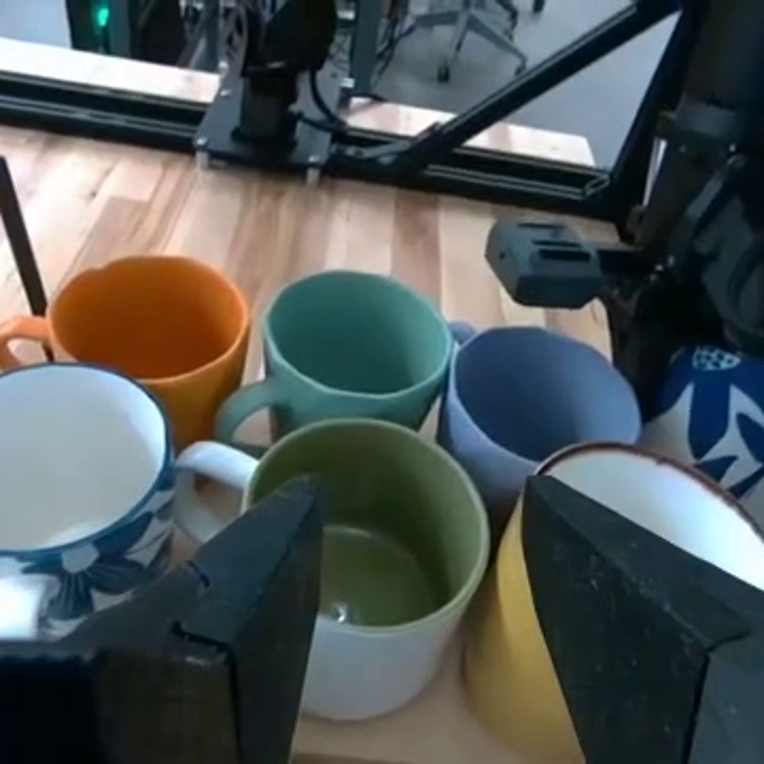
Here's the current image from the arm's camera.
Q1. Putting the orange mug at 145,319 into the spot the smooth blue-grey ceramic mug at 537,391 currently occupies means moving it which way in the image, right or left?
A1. Right.

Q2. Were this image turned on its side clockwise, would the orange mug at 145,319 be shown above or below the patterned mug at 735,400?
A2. Above.

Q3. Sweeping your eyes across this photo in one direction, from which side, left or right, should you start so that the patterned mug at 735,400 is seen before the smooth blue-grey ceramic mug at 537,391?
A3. Right.

